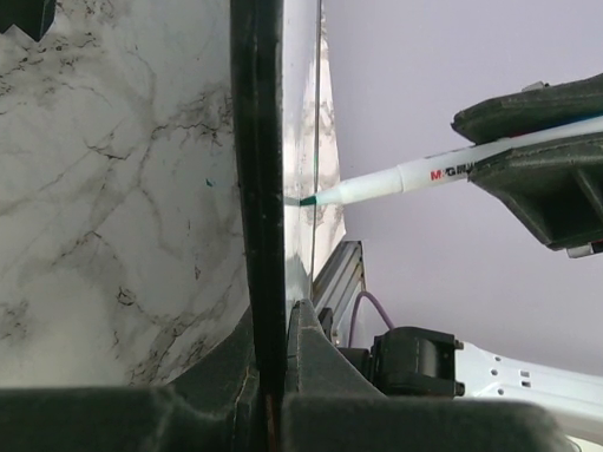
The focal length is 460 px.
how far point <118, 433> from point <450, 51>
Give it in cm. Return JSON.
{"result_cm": 68.0}

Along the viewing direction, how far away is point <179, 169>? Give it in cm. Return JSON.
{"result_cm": 27.8}

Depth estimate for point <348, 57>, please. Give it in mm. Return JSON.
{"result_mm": 666}

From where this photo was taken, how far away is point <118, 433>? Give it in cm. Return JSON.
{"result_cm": 3.2}

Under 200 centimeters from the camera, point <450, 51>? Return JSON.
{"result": true}

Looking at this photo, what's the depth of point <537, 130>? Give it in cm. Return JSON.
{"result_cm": 14.7}

